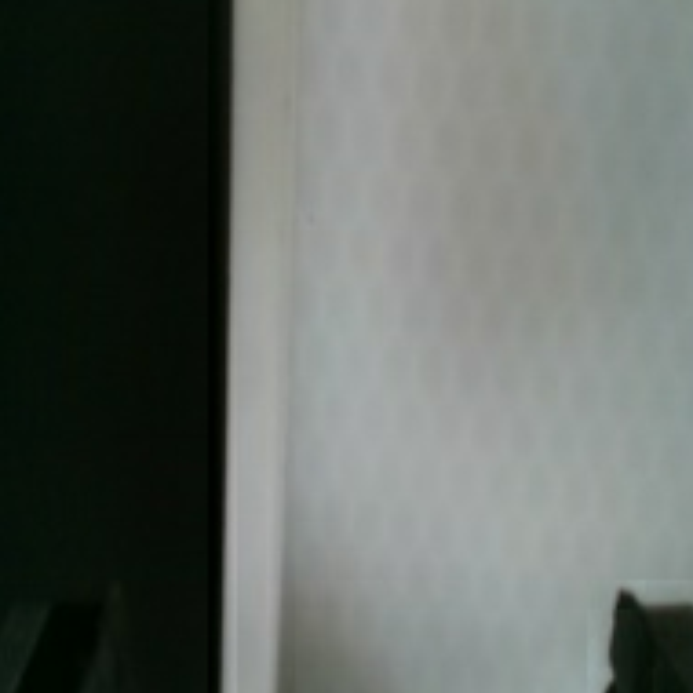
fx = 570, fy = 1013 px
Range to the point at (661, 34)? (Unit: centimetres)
roughly 10 centimetres

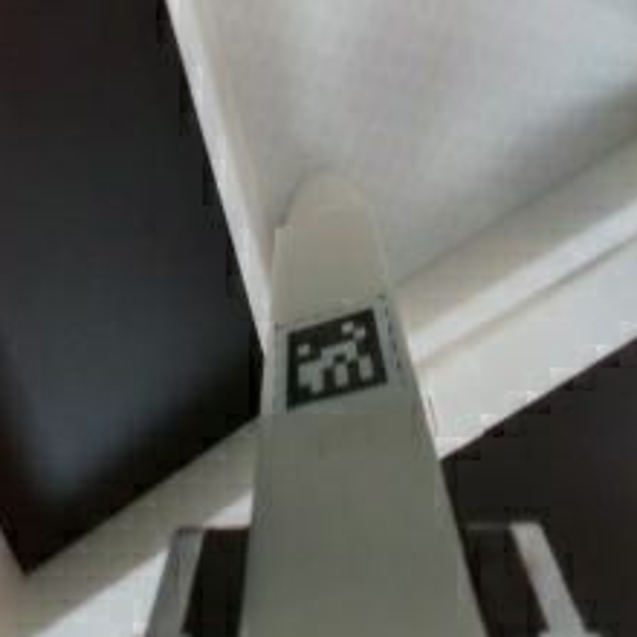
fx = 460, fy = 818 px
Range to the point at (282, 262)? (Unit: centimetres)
roughly 13 centimetres

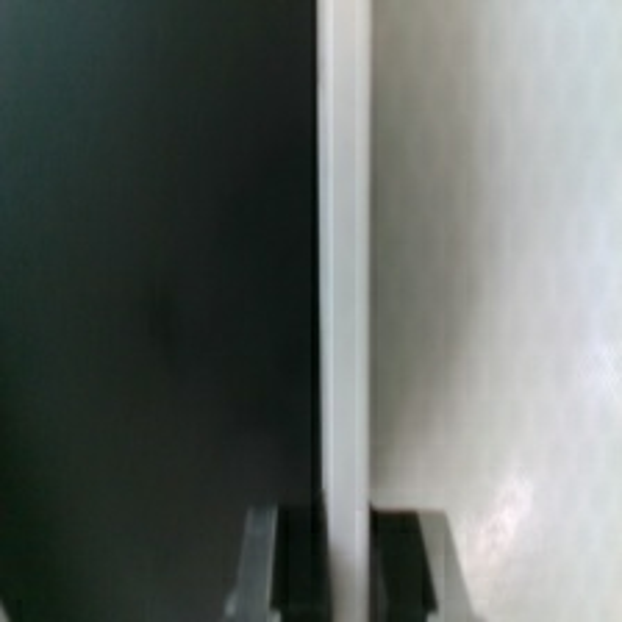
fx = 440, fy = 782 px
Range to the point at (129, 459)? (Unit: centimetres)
roughly 11 centimetres

